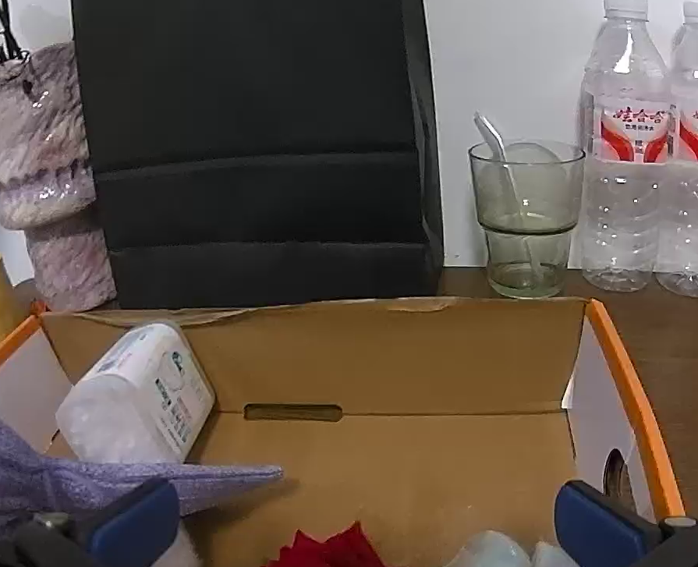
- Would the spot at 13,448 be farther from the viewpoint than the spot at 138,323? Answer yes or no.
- no
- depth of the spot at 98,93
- 15.3 in
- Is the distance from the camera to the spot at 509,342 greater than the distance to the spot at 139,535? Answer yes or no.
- yes
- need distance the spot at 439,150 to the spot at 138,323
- 10.7 in
